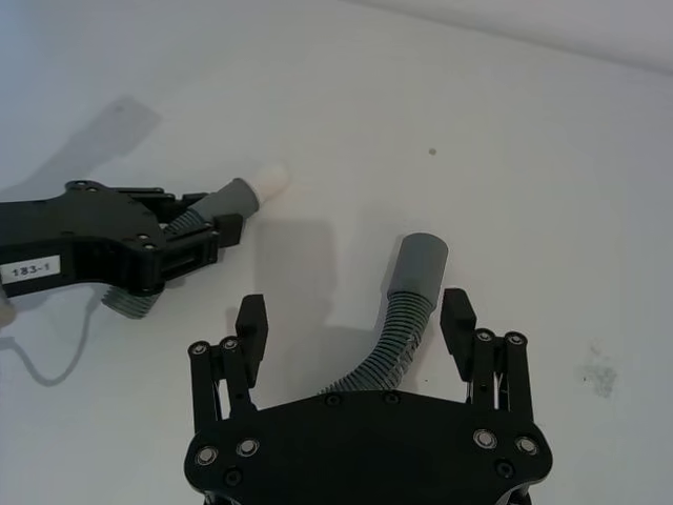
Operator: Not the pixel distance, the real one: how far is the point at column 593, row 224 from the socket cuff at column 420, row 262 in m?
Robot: 0.126
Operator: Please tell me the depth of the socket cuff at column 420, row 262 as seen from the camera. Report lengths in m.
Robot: 0.228
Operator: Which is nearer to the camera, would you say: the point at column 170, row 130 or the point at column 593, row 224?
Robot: point at column 593, row 224
